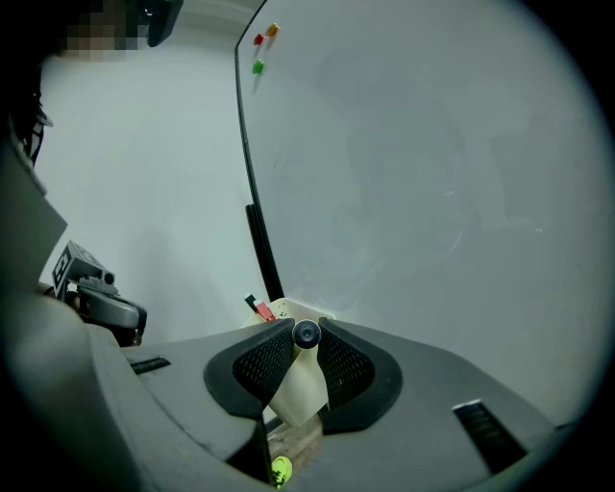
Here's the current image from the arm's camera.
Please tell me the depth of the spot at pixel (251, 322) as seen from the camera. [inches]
Approximately 7.4in
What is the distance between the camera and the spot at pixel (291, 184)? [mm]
Approximately 151mm
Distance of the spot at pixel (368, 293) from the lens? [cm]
Approximately 11.0cm
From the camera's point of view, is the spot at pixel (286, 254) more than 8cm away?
Yes
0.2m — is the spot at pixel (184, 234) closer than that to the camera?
No
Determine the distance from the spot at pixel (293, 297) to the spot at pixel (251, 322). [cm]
Approximately 7.2cm
